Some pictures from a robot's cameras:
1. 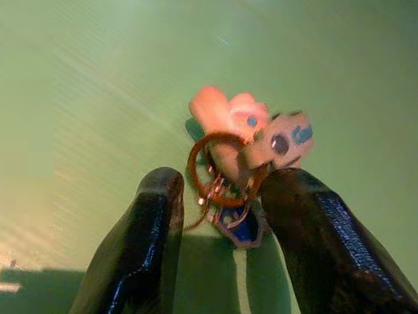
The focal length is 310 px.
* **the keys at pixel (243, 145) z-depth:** 108mm
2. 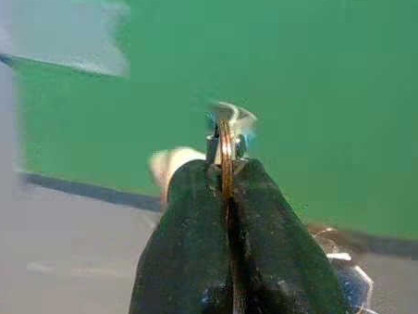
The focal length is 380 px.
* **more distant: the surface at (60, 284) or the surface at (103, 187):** the surface at (60, 284)
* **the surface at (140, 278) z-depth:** 63mm
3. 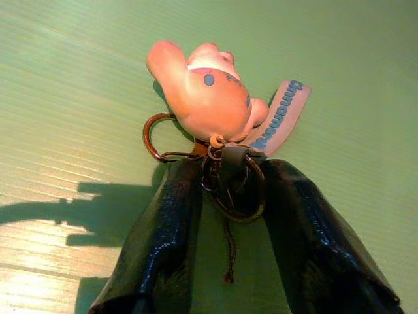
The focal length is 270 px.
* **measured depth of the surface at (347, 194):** 125mm
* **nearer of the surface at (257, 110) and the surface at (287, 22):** the surface at (257, 110)
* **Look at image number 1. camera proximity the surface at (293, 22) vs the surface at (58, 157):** the surface at (58, 157)
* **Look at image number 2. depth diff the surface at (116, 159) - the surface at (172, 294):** 224mm
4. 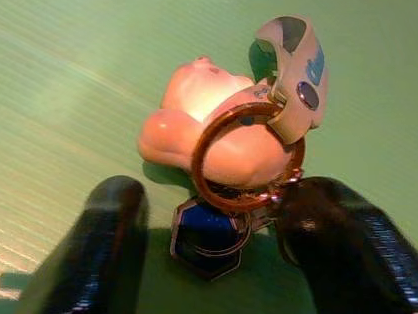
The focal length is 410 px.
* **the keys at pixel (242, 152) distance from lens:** 94mm
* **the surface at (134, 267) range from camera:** 88mm
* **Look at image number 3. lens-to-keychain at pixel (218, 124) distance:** 103mm
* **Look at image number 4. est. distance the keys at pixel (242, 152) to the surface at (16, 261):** 59mm
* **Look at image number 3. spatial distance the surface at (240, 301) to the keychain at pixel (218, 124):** 64mm
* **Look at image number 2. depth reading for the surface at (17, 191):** 297mm
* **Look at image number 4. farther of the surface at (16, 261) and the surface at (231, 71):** the surface at (231, 71)
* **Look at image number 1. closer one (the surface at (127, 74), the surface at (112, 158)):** the surface at (112, 158)
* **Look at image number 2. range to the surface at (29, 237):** 330mm
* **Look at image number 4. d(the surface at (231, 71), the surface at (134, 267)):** 73mm
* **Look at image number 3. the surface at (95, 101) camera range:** 103mm
